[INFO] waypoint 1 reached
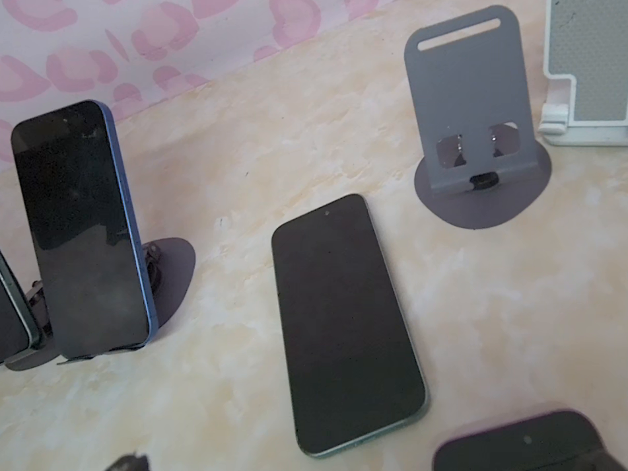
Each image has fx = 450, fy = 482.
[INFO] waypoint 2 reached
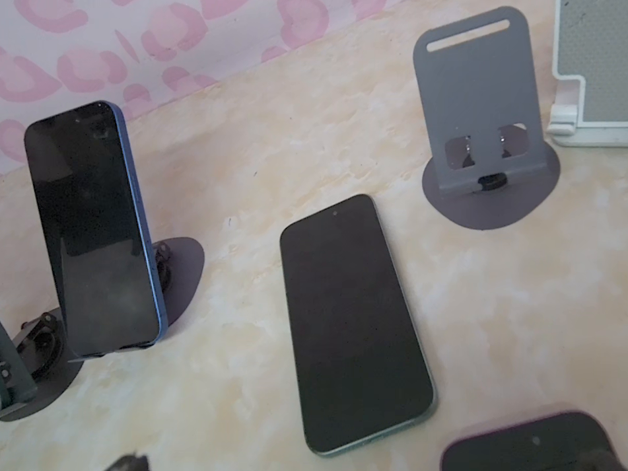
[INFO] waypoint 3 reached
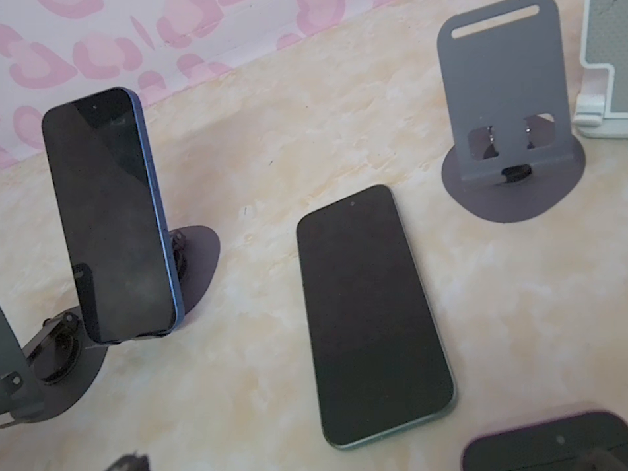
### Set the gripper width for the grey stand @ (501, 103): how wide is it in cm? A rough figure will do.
6cm.

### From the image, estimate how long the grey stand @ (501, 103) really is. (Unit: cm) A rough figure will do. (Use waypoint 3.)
11cm.

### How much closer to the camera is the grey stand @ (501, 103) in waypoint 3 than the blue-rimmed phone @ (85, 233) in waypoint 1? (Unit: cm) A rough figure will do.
5cm.

